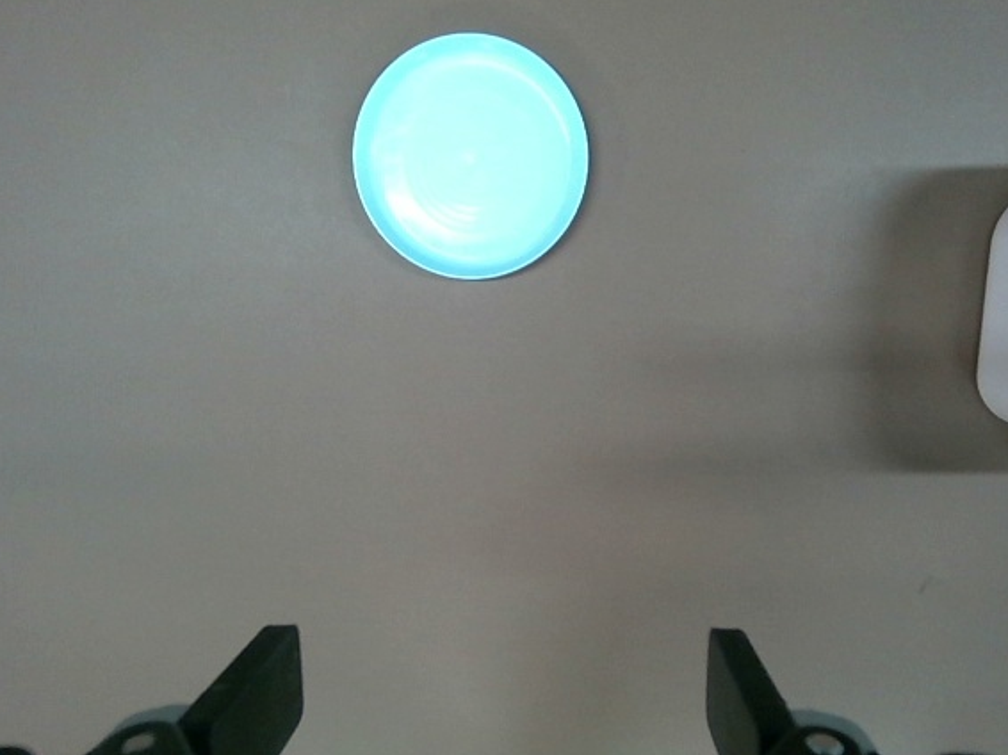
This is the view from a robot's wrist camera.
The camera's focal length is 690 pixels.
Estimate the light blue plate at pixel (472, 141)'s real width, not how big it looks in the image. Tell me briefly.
It measures about 184 millimetres.
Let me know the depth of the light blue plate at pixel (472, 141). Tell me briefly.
The depth is 549 millimetres.
